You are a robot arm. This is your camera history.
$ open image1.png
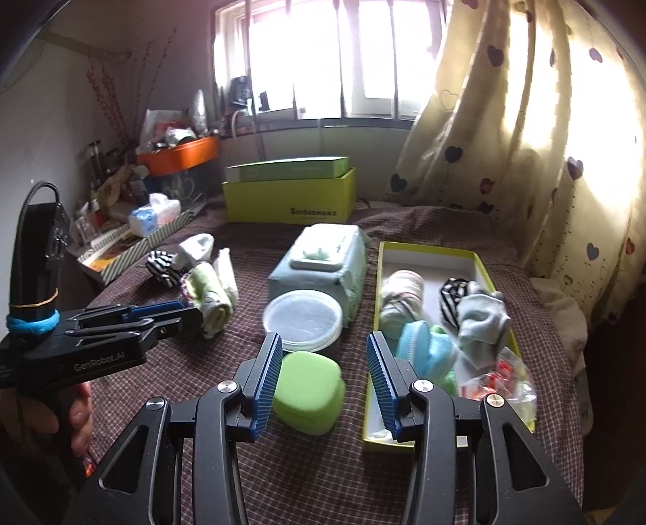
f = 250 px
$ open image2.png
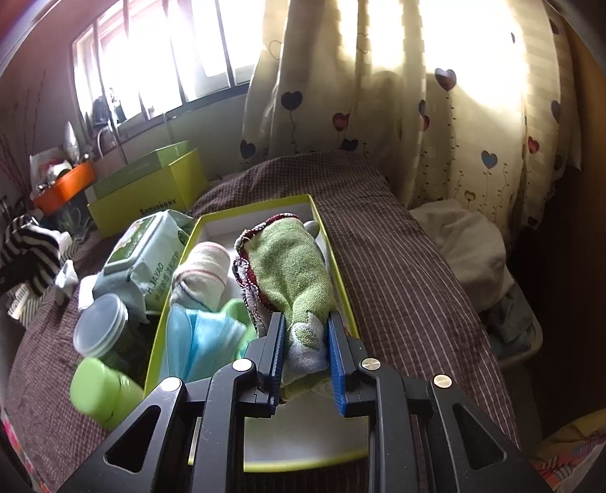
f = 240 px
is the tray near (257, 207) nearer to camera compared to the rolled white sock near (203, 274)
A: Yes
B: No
B

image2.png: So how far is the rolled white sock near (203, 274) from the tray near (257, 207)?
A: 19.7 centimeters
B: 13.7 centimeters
B

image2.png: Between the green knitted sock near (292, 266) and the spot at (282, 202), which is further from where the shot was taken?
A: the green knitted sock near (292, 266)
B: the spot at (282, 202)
B

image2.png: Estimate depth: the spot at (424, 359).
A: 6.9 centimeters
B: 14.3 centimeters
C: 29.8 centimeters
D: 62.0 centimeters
B

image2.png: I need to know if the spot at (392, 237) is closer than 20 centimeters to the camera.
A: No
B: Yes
A

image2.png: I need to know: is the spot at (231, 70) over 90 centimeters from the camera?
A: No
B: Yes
A

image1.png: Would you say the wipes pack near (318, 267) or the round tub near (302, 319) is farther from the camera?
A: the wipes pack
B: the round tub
A

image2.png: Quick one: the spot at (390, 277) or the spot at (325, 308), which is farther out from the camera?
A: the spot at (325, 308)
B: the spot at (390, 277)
B

